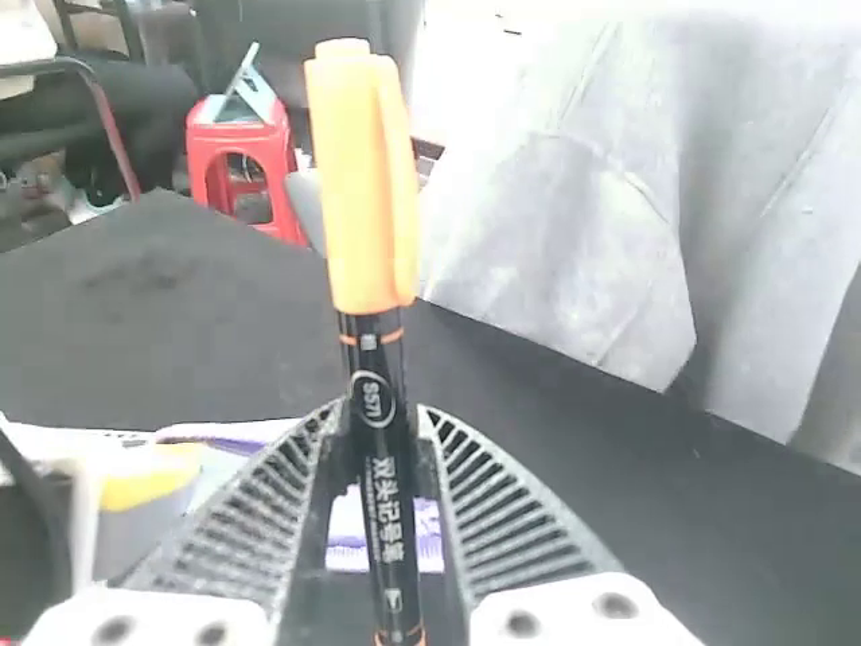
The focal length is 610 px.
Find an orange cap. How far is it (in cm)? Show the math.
Location: (359, 127)
Edges: (349, 39), (383, 310)
Size in pixels = √((383 - 349)² + (310 - 39)²) = 273 px
Real size ≈ 4.9 cm
Distance = focal length · real size / size in pixels = 610 · 4.9 / 273 = 10.9 cm
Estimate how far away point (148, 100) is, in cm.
177.8
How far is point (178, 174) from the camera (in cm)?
196.4
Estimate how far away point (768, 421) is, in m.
0.59
